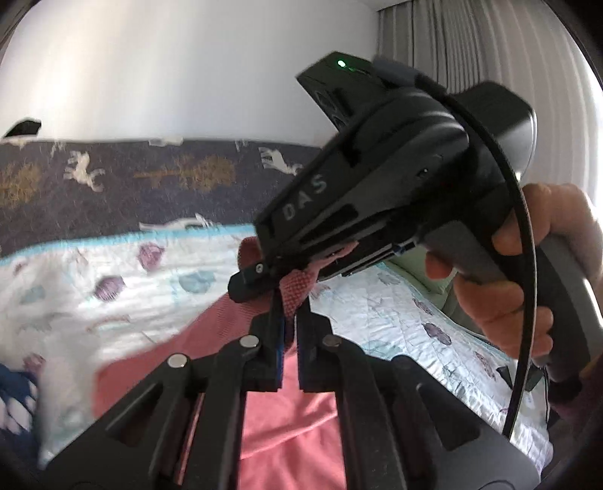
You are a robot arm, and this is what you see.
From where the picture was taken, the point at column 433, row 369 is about 13.3 in away.
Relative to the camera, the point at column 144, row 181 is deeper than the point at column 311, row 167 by 27.4 in.
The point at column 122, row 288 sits 18.9 in from the camera.
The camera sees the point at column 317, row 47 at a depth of 42.4 in.
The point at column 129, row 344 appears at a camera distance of 11.9 in.
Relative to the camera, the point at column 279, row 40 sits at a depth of 38.3 in.
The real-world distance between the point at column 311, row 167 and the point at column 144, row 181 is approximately 36.8 in.
